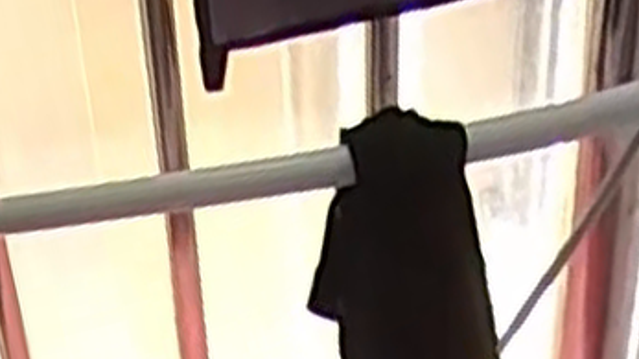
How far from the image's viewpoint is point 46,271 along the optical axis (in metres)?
0.727

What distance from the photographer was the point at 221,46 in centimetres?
70.3

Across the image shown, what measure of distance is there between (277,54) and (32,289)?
18.4cm

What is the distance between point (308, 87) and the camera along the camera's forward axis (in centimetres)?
74.0

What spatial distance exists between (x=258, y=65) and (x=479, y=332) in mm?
198

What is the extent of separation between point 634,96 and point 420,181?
90 millimetres

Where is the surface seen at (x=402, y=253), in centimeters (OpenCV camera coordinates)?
(3.5, 3.2, 59.7)

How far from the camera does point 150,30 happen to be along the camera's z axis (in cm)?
75.2

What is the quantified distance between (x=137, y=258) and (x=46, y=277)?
53 mm

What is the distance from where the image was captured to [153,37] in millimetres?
750

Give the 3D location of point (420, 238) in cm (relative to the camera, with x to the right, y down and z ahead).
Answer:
(4.2, 2.5, 58.9)

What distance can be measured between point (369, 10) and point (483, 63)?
2.74 inches

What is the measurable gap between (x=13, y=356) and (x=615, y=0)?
0.378m

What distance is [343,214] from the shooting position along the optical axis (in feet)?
1.945

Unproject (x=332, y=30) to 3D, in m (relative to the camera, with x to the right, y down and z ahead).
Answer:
(0.006, -0.076, 0.708)

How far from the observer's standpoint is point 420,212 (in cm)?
58.3

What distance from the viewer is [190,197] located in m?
0.580

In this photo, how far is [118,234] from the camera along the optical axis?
702mm
